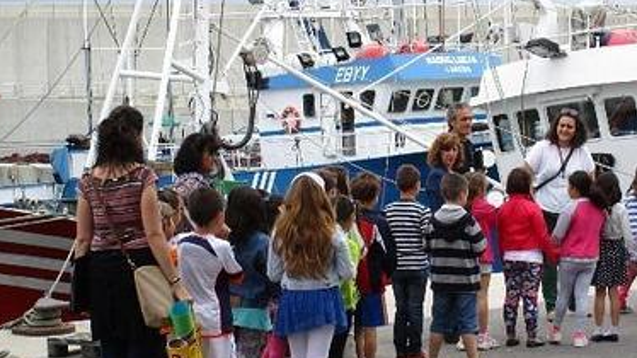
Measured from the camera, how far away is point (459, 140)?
11815 millimetres

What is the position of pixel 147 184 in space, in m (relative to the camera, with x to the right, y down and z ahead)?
(-0.82, 0.03, 7.37)

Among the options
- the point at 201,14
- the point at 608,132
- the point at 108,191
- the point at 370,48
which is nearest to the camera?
the point at 108,191

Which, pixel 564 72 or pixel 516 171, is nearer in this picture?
pixel 516 171

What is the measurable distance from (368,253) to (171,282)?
8.08 ft

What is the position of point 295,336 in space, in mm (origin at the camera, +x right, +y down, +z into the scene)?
(-121, 836, 8132)

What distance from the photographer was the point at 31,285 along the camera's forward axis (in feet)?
55.1

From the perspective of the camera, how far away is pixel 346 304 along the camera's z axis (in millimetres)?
8843

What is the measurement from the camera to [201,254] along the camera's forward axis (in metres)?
7.86

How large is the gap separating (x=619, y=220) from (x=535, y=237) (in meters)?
0.95

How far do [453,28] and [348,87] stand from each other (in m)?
22.7

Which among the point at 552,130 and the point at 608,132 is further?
the point at 608,132

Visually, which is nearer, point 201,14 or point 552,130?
point 552,130

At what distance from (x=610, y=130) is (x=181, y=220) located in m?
13.3

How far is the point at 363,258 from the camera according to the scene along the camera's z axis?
373 inches

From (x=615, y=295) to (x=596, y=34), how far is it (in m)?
11.7

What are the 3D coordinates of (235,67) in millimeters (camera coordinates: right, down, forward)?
(-2835, -3839, 52858)

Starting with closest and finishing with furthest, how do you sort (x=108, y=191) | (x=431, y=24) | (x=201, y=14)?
(x=108, y=191) → (x=201, y=14) → (x=431, y=24)

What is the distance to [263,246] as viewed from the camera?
27.9ft

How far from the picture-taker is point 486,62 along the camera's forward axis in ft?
93.3

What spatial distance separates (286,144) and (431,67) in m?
3.30

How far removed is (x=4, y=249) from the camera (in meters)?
16.8

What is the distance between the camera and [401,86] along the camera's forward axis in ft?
95.3
